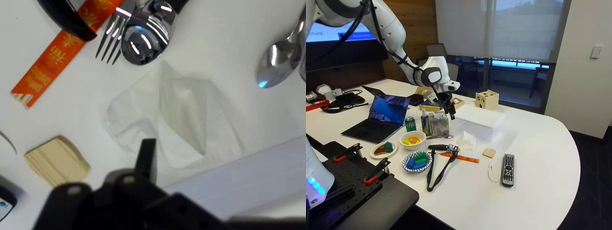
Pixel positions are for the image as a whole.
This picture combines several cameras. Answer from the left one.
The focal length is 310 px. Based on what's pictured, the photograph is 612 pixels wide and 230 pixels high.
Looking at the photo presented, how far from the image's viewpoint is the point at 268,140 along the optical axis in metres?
0.362

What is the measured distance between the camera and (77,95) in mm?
365

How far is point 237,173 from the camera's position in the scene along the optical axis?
1.240 feet

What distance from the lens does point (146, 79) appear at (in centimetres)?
34.5

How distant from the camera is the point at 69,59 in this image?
0.341 metres

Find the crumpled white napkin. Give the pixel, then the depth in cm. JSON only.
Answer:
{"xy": [183, 118], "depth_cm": 36.3}

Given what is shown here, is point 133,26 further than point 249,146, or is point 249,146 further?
point 249,146

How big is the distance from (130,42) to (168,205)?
0.236 meters

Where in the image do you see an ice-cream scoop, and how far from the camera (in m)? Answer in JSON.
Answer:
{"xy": [145, 42], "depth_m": 0.301}

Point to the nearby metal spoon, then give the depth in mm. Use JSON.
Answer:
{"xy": [280, 62], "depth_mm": 307}

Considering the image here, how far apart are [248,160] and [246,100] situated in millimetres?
83

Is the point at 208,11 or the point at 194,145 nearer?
the point at 208,11

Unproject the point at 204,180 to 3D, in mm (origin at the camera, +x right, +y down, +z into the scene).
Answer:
(68, 86, 399)

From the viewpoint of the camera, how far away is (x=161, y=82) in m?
0.345

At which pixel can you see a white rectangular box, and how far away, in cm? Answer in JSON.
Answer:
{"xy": [249, 181], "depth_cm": 36.6}

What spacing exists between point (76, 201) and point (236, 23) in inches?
10.25

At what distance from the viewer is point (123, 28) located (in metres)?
0.309

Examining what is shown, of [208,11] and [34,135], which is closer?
[208,11]

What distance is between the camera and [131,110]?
1.201 feet

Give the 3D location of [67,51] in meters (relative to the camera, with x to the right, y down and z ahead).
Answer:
(-0.090, -0.067, 0.337)

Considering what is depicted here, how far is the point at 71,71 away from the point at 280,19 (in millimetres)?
229
